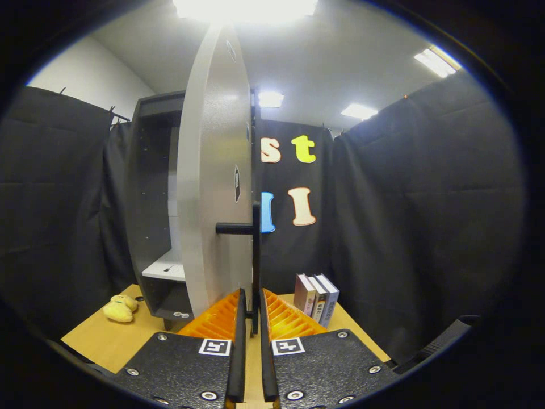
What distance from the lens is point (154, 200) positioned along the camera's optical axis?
56.0cm

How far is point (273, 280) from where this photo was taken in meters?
1.300

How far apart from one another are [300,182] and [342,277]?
90.8cm

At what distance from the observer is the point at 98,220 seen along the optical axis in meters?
0.763

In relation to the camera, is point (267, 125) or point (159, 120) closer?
point (159, 120)

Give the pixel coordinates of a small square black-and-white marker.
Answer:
(214, 347)

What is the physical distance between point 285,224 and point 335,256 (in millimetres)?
482

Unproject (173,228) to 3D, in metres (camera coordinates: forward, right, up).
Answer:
(0.707, -0.420, -0.116)

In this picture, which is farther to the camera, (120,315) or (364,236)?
(364,236)

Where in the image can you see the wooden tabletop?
[113,340]

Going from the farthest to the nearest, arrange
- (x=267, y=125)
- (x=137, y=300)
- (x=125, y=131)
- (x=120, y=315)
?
(x=267, y=125) → (x=125, y=131) → (x=137, y=300) → (x=120, y=315)

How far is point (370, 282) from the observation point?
922 mm

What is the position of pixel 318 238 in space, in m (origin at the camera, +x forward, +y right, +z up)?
(1.413, 0.368, -0.305)

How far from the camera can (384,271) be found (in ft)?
2.791

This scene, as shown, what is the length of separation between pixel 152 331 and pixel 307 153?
5.737 feet

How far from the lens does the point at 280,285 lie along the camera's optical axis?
1.300m

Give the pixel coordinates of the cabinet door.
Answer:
(213,187)

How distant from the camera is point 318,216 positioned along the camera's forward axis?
145.4 cm

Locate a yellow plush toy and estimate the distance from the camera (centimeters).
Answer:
(120, 309), 41.5 centimeters

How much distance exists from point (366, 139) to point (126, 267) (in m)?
1.842

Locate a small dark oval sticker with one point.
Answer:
(237, 183)

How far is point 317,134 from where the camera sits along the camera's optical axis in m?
1.668

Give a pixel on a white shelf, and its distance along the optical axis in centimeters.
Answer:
[166, 267], 49.5 centimeters
